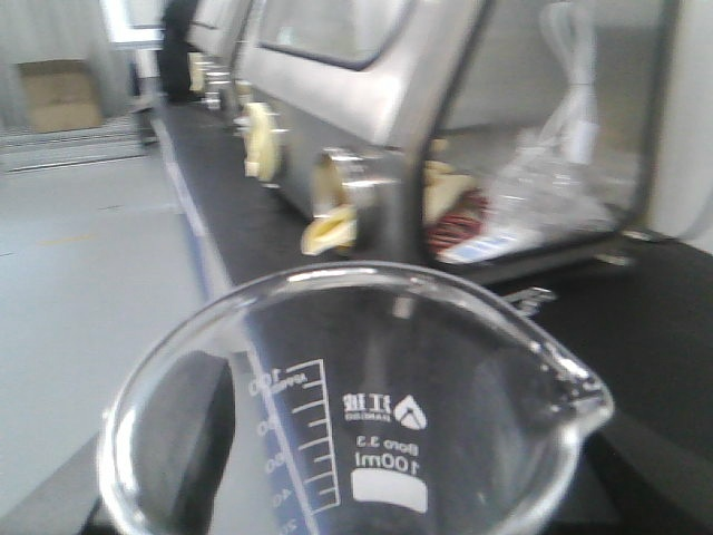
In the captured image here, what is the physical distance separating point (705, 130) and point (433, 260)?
1.673 feet

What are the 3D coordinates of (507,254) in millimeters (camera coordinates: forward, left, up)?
(748, -207, -7)

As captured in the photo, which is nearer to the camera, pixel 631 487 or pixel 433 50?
pixel 631 487

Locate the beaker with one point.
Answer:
[368, 424]

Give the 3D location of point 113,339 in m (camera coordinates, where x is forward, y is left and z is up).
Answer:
(2.043, 0.893, -0.332)

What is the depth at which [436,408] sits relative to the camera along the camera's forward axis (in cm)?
11.3

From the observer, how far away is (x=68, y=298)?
233.8 cm

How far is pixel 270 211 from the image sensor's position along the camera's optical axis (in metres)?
1.085

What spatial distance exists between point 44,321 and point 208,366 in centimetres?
240.1

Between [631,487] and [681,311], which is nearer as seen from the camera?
[631,487]

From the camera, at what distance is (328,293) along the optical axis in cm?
11.6

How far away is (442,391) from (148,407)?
5.6cm

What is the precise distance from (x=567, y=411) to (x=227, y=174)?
1303 millimetres

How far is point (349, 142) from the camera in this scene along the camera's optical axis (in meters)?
0.702

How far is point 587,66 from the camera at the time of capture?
72.1 cm

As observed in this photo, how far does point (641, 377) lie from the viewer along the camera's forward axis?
0.601 m

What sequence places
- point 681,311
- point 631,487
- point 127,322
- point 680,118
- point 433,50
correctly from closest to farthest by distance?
point 631,487
point 433,50
point 681,311
point 680,118
point 127,322

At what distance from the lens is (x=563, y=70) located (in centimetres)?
72.2
